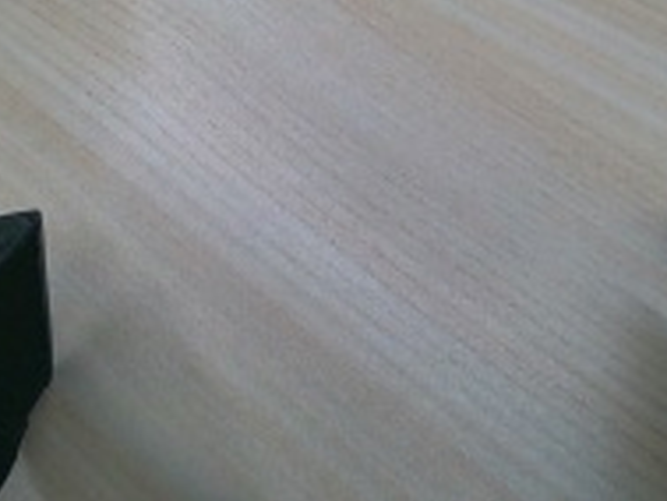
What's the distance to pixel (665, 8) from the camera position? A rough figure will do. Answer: 13cm
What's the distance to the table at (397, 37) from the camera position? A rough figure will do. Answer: 13cm
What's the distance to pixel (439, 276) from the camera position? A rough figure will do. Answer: 11cm
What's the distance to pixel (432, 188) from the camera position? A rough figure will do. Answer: 12cm
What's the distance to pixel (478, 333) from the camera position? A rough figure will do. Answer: 11cm
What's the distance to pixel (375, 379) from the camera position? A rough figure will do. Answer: 10cm
